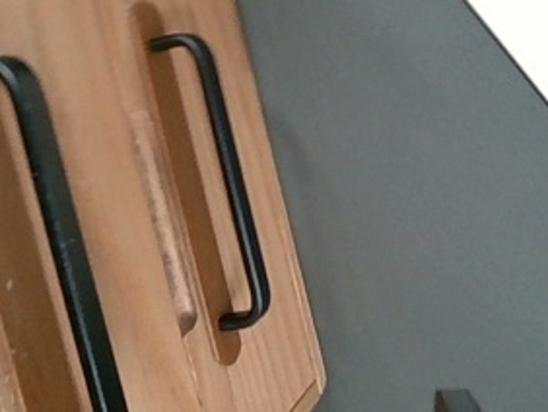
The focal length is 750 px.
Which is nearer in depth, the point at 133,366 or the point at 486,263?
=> point at 133,366
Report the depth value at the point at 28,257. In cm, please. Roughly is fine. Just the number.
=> 29
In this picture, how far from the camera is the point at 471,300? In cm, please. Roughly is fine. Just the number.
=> 52
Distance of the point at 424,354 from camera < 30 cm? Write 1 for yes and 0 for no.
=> 0
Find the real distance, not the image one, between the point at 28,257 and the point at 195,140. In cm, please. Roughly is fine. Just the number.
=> 16
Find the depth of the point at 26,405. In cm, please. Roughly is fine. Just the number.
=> 29
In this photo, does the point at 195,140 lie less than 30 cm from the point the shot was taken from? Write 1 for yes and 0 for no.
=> 0
